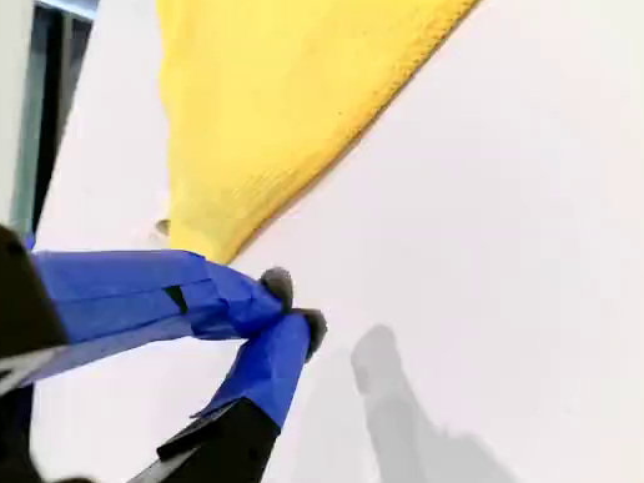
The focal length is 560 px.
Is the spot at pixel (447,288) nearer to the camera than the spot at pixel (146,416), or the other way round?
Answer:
The spot at pixel (447,288).
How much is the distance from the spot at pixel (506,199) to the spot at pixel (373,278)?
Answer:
4.4 centimetres.
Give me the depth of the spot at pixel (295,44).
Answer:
18.7 centimetres.
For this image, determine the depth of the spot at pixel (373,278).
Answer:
14.9 centimetres.
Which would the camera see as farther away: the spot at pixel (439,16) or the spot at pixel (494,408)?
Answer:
The spot at pixel (439,16).
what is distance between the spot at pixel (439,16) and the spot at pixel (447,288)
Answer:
6.6 centimetres.
